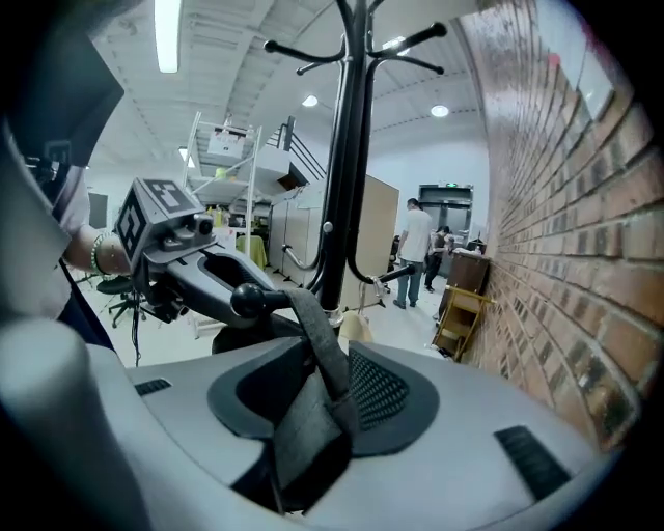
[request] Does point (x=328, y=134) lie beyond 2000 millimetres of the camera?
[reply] Yes
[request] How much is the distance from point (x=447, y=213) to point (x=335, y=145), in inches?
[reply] About 190.1 inches
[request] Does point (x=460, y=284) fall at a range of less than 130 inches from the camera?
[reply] Yes
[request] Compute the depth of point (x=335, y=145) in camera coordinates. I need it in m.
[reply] About 0.157 metres
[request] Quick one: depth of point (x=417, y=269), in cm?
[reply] About 206.9 centimetres
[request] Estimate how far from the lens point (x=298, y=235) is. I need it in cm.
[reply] About 242.4 centimetres
